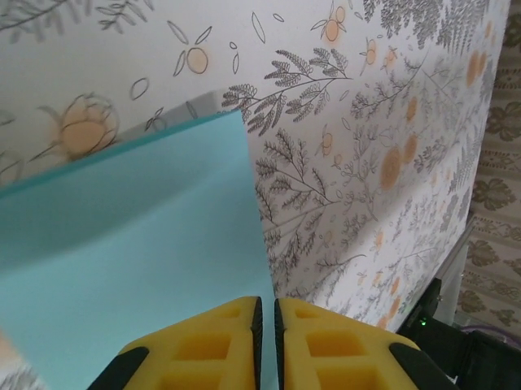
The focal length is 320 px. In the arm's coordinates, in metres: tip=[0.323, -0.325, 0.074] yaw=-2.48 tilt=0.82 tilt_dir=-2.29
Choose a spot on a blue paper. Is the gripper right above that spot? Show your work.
Blue paper: at (124, 243)
Spot straight below the gripper: (172, 253)
Offset right in the image: about -0.019 m
Offset up in the image: about 0.012 m
Image right, in the arm's axes = (cos(yaw), sin(yaw)) = (cos(-2.48), sin(-2.48)) = (-0.789, -0.614)
Image up, in the arm's axes = (-sin(yaw), cos(yaw)) = (0.614, -0.789)
Move = offset right * image right + offset up * image up = -0.019 * (-0.789, -0.614) + 0.012 * (0.614, -0.789) = (0.022, 0.002) m
New position = tip + move = (0.323, -0.325) + (0.022, 0.002) = (0.345, -0.323) m
Distance to move = sqrt(0.022^2 + 0.002^2) = 0.022 m
Lined up (within 0.02 m)? 0.022 >= 0.02, so no
